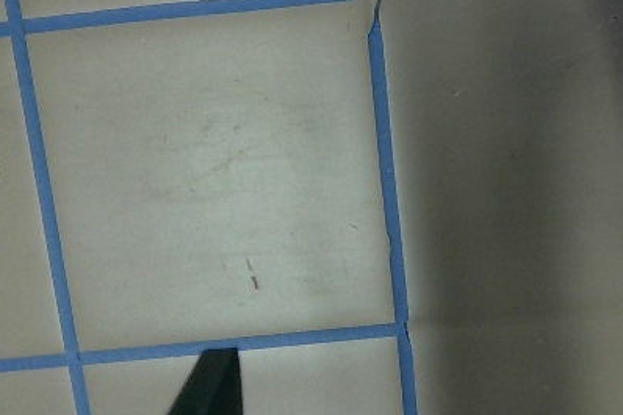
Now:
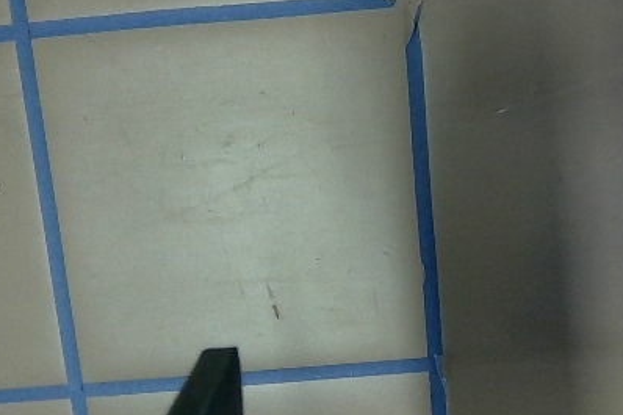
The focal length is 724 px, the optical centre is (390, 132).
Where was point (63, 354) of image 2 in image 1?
[59, 325]
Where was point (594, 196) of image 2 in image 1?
[544, 171]
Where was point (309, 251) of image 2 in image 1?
[283, 226]
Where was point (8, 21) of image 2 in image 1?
[4, 18]
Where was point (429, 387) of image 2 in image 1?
[398, 351]
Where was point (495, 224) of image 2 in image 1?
[454, 198]
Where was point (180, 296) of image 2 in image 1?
[166, 270]
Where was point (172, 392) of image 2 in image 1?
[161, 359]
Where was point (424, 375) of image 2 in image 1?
[393, 339]
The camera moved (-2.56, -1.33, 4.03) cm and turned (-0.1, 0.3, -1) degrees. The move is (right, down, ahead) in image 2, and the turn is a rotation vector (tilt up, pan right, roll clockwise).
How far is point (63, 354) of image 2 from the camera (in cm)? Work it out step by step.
Same point in image 1: (59, 325)
Lens distortion: small
Corrected for the turn = (59, 325) rotated by (0.1, -0.3, 1) degrees = (51, 318)
Disparity in y = 318 - 354 = -36 px
Pixels from centre = 318 - 132 = 186 px
Depth = (focal length × move down - pixels from centre × move ahead) / disparity = (724 × (-1.33) - 186 × 4.03) / (-36) = (-962.92 - 749.58) / (-36) = -1712.5 / (-36) = 47.6 cm
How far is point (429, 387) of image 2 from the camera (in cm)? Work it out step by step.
Same point in image 1: (398, 351)
Lens distortion: small
Corrected for the turn = (398, 351) rotated by (0.1, -0.3, 1) degrees = (390, 350)
Disparity in x = 390 - 429 = -39 px
Pixels from centre = 390 - 390 = 0 px
Depth = (focal length × move right - pixels from centre × move ahead) / disparity = (724 × (-2.56) - 0 × 4.03) / (-39) = (-1853.44 - 0) / (-39) = -1853.44 / (-39) = 47.5 cm
